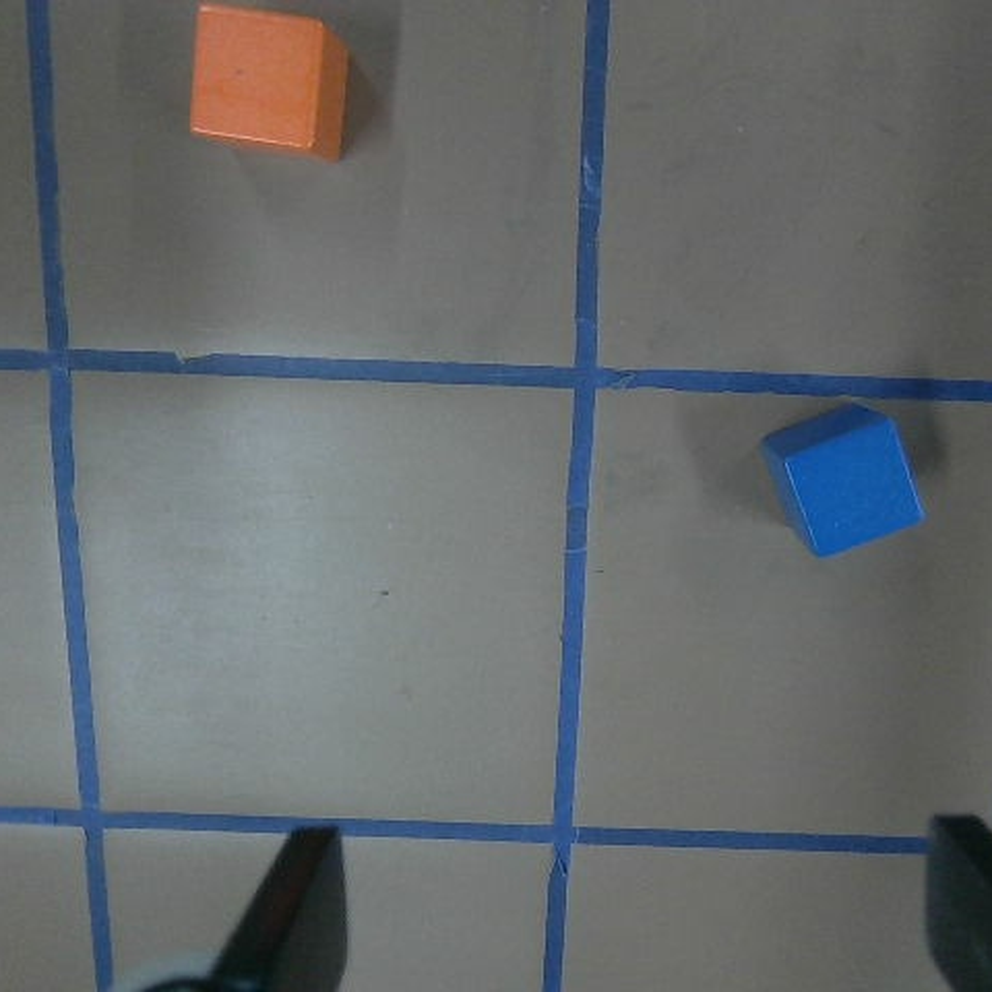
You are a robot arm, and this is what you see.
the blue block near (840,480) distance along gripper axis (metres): 0.255
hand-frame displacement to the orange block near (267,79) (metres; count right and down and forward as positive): (-0.126, -0.195, 0.237)
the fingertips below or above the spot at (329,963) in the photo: above
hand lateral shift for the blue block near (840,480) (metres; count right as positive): 0.107
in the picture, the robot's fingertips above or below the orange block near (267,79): below
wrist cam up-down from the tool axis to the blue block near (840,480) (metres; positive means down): -0.036
